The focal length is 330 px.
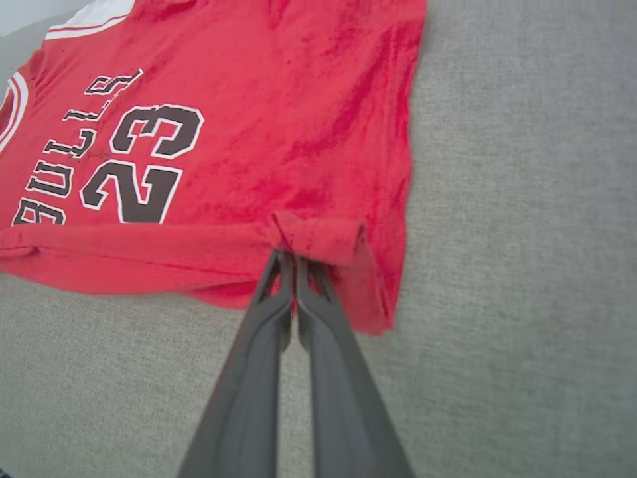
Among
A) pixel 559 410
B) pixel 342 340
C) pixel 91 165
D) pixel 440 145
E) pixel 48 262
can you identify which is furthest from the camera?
pixel 91 165

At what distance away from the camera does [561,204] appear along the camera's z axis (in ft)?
0.49

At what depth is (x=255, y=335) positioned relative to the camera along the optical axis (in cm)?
7.2

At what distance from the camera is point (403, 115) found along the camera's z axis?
17.8cm

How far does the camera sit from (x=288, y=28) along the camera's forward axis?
0.23 meters

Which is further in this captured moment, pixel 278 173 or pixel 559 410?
pixel 278 173

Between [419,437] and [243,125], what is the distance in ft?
0.62

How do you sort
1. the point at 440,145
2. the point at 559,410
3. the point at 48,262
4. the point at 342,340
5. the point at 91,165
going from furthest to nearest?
the point at 91,165 > the point at 48,262 > the point at 440,145 > the point at 559,410 > the point at 342,340

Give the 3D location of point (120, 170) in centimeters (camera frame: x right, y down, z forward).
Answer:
(-14.2, -4.9, 22.0)

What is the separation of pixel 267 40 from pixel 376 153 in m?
0.13

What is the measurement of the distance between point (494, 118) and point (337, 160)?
0.08 metres

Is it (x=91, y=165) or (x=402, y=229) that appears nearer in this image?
(x=402, y=229)

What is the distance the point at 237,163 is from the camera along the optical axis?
7.58 inches

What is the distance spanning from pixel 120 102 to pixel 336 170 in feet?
0.66

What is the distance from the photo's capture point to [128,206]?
20.4cm

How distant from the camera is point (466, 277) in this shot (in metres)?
0.15

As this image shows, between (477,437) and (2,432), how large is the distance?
0.917 ft

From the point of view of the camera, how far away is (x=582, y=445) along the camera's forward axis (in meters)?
0.12

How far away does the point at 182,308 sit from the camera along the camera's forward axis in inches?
6.85

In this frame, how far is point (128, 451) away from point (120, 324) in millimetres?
68

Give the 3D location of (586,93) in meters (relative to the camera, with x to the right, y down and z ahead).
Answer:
(0.133, -0.072, 0.166)

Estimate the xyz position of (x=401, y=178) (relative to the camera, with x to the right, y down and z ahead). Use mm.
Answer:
(41, -30, 166)

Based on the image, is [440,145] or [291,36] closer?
[440,145]
